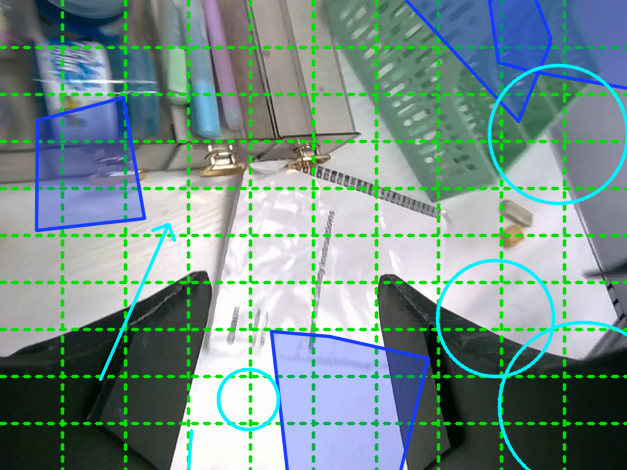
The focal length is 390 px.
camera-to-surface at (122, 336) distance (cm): 8.5
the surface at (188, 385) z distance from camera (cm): 12.8
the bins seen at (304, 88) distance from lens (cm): 38.7
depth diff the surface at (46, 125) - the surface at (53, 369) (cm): 16.6
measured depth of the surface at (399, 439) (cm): 39.0
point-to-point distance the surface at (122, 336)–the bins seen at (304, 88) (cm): 35.1
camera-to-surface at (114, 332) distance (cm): 8.7
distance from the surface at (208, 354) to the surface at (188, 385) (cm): 19.1
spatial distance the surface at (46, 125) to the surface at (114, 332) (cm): 20.0
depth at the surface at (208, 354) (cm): 31.0
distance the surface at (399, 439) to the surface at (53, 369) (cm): 40.1
